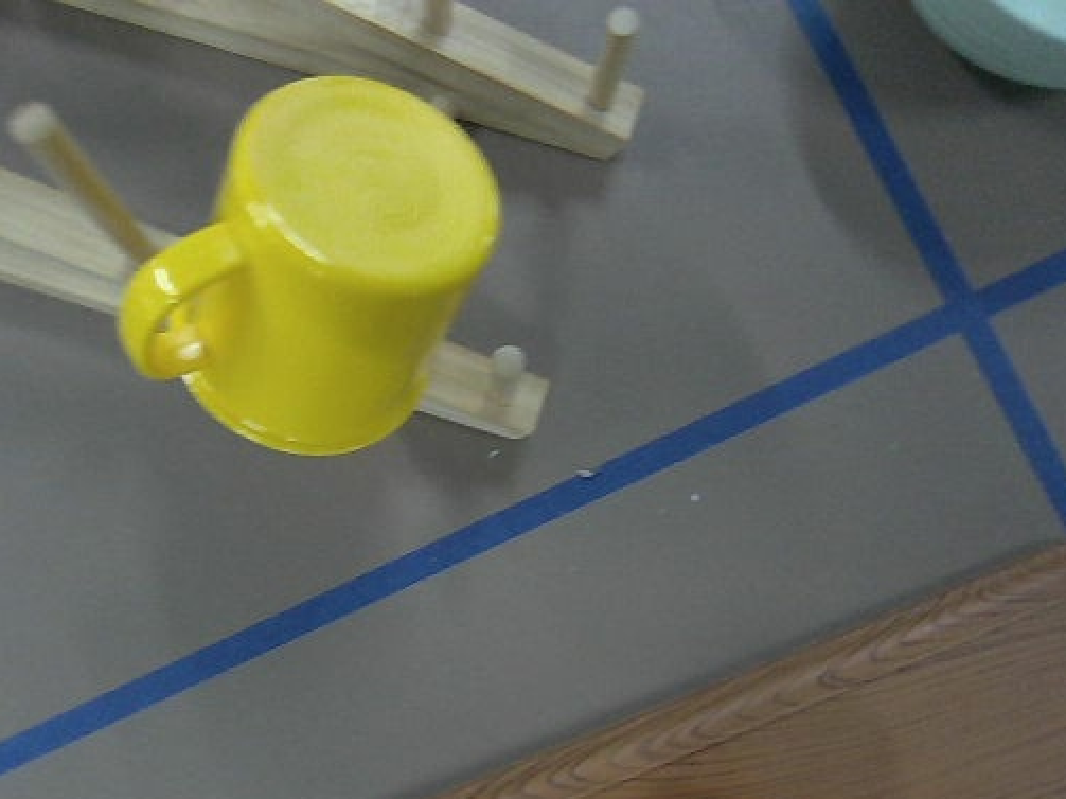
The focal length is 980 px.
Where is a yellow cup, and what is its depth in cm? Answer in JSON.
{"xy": [301, 312], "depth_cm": 22.6}
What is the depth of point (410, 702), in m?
0.320
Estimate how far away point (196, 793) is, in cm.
32.0
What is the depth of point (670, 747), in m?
0.302
